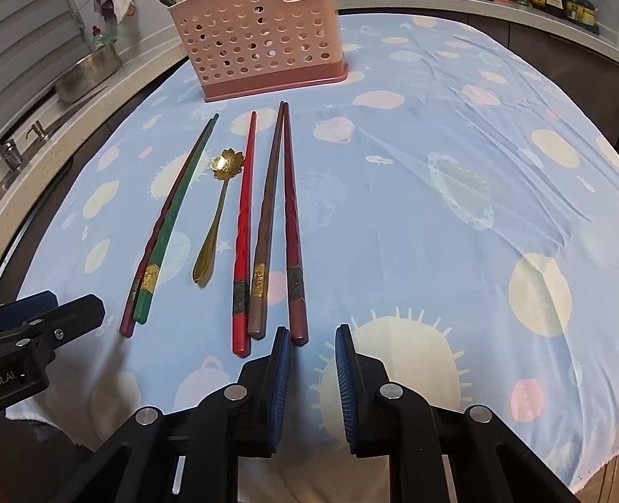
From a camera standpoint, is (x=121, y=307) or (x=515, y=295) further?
(x=121, y=307)

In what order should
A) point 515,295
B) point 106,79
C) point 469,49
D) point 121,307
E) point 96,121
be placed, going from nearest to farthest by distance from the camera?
point 515,295 < point 121,307 < point 469,49 < point 96,121 < point 106,79

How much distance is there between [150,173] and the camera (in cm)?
25.3

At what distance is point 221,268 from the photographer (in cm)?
16.4

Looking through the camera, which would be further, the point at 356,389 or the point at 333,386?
the point at 333,386

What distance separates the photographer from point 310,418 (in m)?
0.11

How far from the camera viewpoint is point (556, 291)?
112 mm

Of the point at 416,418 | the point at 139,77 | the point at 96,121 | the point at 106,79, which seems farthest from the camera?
the point at 106,79

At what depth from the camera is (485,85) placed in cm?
24.6

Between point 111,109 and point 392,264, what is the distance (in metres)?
0.56

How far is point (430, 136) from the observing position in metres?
0.20

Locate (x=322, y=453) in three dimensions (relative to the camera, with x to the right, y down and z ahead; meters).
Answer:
(0.005, 0.081, 0.098)

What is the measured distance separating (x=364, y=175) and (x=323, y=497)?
18.1 cm

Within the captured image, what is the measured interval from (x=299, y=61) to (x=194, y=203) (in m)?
0.20

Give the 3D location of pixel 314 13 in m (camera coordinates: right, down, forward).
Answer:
(0.004, -0.244, 0.227)

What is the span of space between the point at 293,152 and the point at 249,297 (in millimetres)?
123

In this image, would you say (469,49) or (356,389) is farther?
(469,49)

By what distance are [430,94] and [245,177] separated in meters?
0.19

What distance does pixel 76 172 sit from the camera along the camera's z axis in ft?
1.20

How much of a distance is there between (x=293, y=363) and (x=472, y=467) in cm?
9.1

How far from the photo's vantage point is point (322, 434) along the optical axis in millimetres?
103

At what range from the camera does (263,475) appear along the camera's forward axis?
0.10 metres

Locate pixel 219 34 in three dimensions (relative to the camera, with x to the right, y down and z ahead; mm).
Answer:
(-100, -243, 250)
